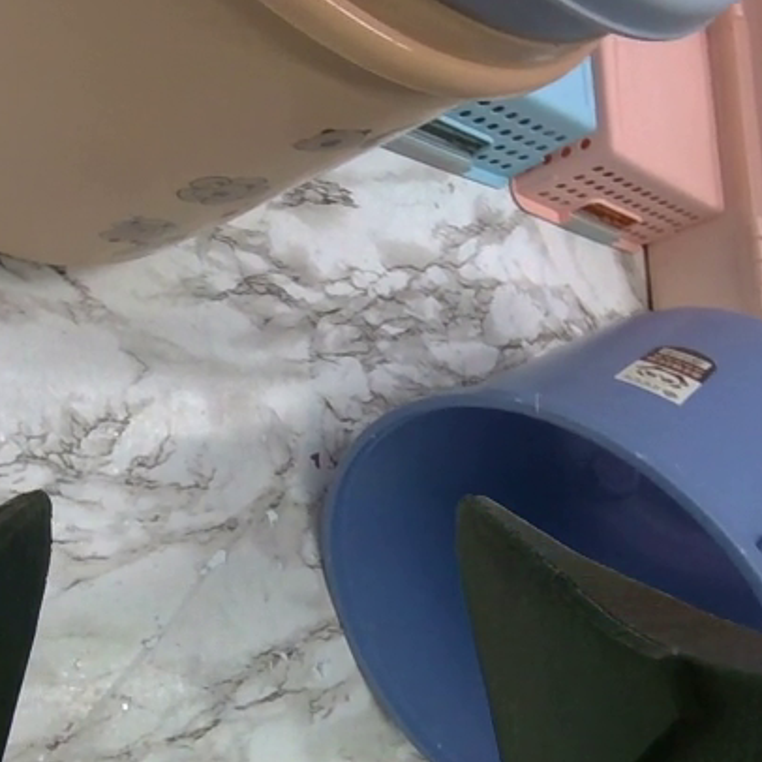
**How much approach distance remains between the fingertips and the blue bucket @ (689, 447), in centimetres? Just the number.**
8.5

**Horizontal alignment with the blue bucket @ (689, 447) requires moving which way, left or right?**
right

